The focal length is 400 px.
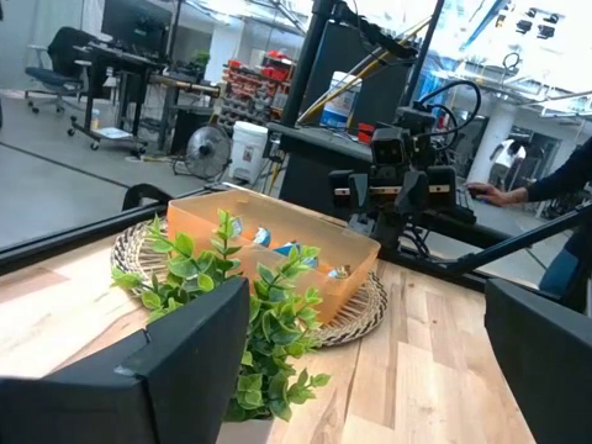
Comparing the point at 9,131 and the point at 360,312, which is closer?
the point at 360,312

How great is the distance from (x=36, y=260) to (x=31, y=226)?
1979mm

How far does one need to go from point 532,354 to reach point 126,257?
48.2cm

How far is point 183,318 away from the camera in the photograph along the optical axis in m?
0.080

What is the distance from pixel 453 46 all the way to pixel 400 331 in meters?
4.138

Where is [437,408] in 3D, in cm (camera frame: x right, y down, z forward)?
(13.5, 17.9, 36.7)

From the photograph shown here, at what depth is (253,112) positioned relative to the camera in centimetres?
374.9

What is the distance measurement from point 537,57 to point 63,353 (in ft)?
14.594

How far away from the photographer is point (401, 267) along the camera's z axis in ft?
2.169

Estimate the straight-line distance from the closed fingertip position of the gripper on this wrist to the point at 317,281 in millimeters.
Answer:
338

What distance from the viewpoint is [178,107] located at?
394.5 centimetres

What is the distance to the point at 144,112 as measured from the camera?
414.4 cm

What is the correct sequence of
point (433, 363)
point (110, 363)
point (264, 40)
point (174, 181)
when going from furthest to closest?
point (264, 40)
point (174, 181)
point (433, 363)
point (110, 363)

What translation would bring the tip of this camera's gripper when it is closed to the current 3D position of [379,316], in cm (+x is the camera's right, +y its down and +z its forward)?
(8.6, 9.9, 38.9)

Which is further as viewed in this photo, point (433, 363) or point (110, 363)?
point (433, 363)

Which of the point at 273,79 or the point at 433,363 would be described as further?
the point at 273,79

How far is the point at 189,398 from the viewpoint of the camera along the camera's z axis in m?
0.072

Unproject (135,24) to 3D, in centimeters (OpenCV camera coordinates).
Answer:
(-151.6, -187.7, 392.9)

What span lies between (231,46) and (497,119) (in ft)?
8.921

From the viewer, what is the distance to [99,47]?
3889 millimetres

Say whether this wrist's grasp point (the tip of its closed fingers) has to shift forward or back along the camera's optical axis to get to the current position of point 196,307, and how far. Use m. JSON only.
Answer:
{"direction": "back", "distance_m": 0.023}

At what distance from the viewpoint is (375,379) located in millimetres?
387

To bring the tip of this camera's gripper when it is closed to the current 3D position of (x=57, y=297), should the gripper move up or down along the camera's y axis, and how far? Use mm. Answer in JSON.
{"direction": "down", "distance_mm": 52}

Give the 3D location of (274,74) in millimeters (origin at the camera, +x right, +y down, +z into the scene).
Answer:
(-184, -1312, 3597)

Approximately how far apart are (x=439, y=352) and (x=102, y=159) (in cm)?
334.4

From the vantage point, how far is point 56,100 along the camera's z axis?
4.320 metres

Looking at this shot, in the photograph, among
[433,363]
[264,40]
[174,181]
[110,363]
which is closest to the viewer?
[110,363]
